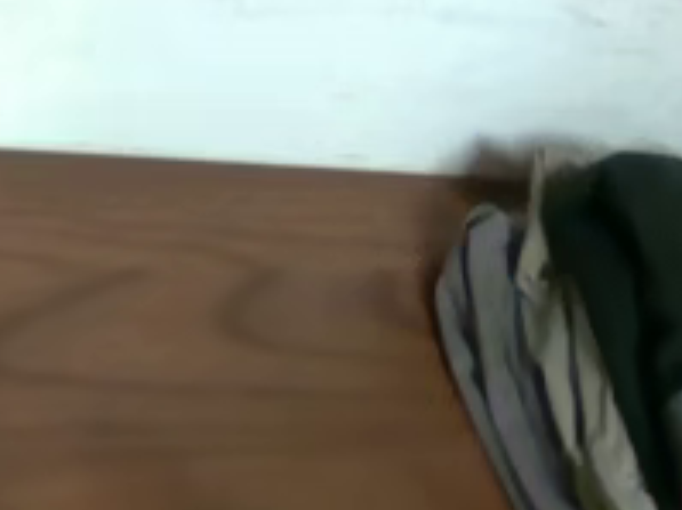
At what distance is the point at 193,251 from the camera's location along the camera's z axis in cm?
53.5

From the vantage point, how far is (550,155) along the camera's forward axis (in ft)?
1.991

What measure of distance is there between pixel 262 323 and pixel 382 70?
13.5cm

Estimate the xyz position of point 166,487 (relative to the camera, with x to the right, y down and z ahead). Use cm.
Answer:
(-7.3, 9.7, 45.6)

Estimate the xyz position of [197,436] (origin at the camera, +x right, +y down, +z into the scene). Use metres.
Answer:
(-0.063, 0.079, 0.479)

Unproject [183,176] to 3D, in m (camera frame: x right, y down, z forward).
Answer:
(-0.080, -0.039, 0.558)

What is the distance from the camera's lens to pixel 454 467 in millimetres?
555

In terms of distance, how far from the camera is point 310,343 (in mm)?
545

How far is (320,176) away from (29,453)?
0.248 m

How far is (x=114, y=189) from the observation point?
52.8 cm

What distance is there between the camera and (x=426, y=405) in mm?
568

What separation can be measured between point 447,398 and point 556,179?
0.396 ft

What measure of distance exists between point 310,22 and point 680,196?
20.7 cm

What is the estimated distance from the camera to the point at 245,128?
22.04 inches

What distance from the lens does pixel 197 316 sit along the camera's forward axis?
1.690 feet

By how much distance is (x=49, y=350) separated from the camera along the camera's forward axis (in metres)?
0.460
